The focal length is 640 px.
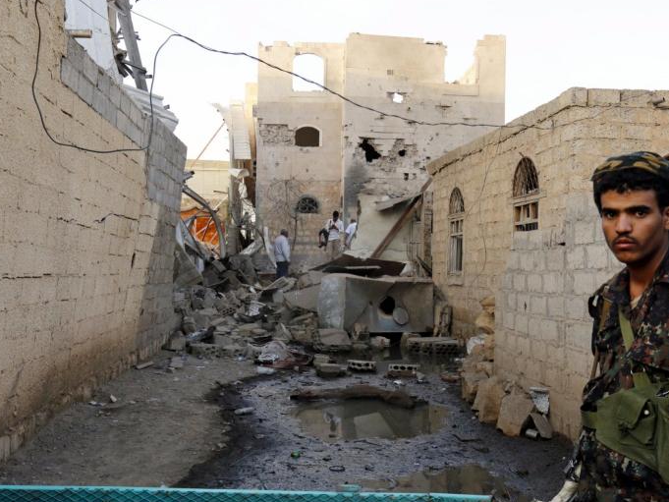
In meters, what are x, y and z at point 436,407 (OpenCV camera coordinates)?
(1.15, 1.75, 7.08)

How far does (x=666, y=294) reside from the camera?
1.58 m

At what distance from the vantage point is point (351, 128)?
2304cm

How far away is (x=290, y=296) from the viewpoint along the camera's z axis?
13918 millimetres

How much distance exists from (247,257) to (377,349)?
8342mm

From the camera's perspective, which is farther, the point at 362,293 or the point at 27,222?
the point at 362,293

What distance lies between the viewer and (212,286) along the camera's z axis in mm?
16250

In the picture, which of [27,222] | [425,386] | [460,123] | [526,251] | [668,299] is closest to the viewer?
[668,299]

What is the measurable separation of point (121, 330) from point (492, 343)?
15.2 feet

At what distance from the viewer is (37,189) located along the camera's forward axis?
15.6ft

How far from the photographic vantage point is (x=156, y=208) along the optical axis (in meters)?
8.52

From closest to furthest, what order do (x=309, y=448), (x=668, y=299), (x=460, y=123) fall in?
(x=668, y=299), (x=309, y=448), (x=460, y=123)

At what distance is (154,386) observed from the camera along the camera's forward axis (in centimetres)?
745

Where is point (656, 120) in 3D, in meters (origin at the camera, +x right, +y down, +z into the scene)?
(4.05, -1.64, 7.80)

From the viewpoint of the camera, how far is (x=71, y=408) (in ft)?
19.2

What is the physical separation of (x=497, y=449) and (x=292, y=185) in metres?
20.4

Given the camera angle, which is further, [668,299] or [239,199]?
[239,199]

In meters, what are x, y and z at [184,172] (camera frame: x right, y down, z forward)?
(-2.28, -1.20, 9.85)

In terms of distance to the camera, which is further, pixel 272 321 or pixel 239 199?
pixel 239 199

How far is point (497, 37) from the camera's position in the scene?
78.8ft

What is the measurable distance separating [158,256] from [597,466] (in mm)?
8013

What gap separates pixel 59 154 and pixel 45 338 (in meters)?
1.46

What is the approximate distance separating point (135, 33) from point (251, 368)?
797 cm
